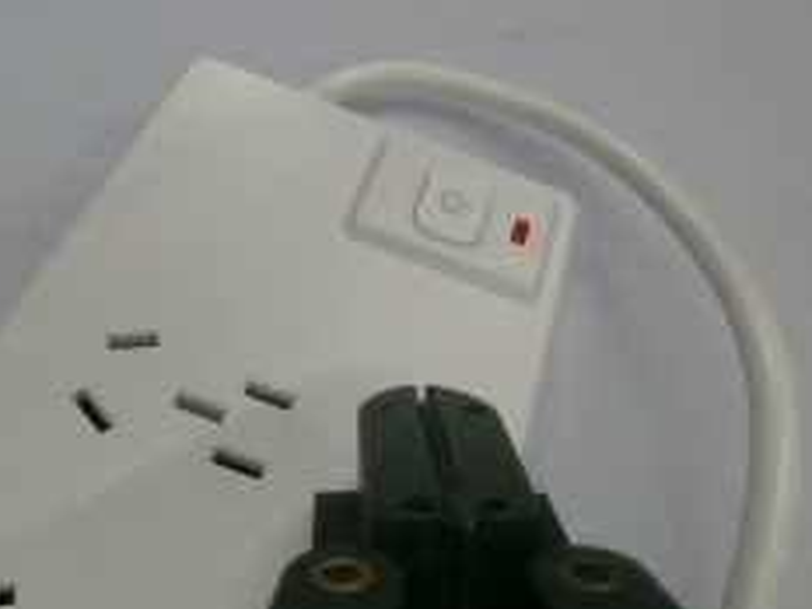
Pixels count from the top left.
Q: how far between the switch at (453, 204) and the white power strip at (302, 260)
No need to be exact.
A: Looks like 33 millimeters.
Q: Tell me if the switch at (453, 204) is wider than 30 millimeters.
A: No
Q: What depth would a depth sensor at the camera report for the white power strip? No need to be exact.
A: Its depth is about 134 millimeters.
